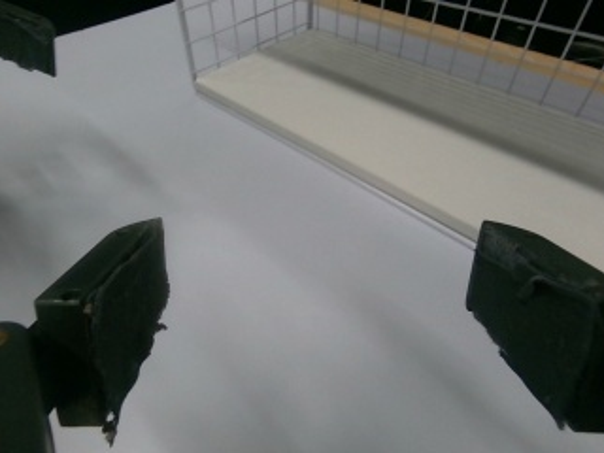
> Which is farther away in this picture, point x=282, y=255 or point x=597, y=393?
Point x=282, y=255.
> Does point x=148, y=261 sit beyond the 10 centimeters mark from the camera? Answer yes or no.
No.
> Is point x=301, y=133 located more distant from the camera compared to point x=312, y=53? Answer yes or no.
No.
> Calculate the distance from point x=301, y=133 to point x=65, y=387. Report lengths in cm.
Roughly 25.6 centimeters.
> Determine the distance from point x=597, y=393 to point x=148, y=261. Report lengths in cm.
Roughly 8.2 centimeters.
